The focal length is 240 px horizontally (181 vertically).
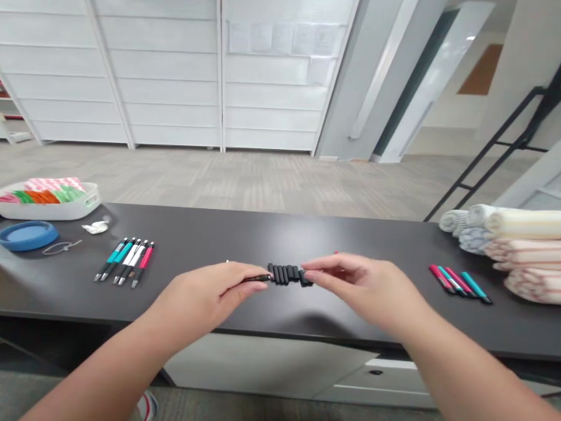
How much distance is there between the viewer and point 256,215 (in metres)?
1.972

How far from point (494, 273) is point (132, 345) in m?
0.637

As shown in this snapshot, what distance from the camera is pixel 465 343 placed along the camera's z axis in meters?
0.227

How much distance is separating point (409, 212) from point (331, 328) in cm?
195.2

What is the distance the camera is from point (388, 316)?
0.246 metres

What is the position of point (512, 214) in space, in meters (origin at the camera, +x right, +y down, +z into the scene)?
(0.401, 0.014, 0.490)

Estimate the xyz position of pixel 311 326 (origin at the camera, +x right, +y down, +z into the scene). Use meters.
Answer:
(0.045, 0.230, 0.344)

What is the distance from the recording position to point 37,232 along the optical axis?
15.80 inches

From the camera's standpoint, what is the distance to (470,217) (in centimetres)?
58.1

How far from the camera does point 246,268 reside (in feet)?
0.800

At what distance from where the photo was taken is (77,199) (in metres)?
0.478

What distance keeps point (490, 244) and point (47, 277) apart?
2.634 ft

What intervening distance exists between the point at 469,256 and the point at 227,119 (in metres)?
2.897

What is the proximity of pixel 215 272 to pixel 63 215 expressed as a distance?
1.612 ft

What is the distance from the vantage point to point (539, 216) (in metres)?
0.483

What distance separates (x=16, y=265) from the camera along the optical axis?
346 millimetres

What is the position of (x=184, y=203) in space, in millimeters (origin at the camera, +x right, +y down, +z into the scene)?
(-742, -74, 1749)
